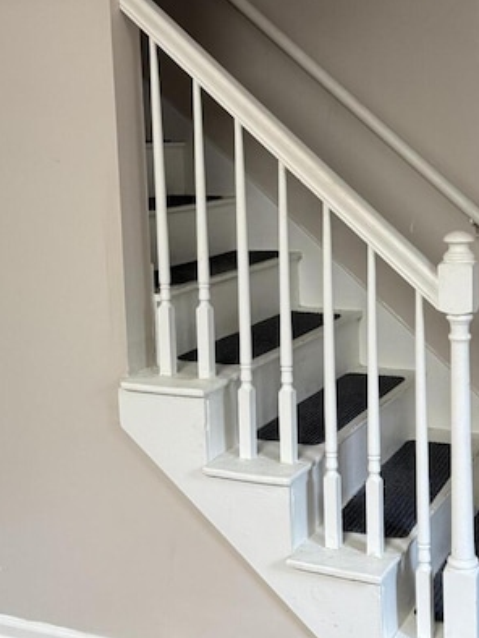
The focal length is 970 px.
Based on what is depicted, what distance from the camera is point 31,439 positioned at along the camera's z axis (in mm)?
2587

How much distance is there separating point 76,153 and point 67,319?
1.38 ft

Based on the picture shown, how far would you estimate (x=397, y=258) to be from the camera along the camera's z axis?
2022 millimetres

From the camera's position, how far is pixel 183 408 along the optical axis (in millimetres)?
2313

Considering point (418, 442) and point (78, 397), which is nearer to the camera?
point (418, 442)

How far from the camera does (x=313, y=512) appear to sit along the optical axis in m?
2.33

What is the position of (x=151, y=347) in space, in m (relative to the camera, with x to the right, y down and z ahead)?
(-0.22, 0.07, 2.50)

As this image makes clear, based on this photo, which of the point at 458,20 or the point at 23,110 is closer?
the point at 23,110

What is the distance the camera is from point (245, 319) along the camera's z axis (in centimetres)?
224

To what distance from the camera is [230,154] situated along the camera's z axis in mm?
3410

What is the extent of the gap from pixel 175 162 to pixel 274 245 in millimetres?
454

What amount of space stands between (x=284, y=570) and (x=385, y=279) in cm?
117

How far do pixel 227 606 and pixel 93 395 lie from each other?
24.2 inches

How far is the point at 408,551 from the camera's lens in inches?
90.1

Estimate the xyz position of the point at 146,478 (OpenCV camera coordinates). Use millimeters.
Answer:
(-229, 394, 2435)

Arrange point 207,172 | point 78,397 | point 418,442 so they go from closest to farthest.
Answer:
1. point 418,442
2. point 78,397
3. point 207,172

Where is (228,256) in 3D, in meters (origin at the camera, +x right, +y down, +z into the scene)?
(-0.03, -0.20, 3.11)

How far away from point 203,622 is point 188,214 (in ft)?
3.85

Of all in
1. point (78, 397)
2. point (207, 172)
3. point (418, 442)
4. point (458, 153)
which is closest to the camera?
point (418, 442)

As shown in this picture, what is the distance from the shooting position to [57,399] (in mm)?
2527

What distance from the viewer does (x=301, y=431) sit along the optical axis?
2531 mm

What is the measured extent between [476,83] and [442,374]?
0.92 m

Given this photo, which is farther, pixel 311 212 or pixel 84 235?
pixel 311 212
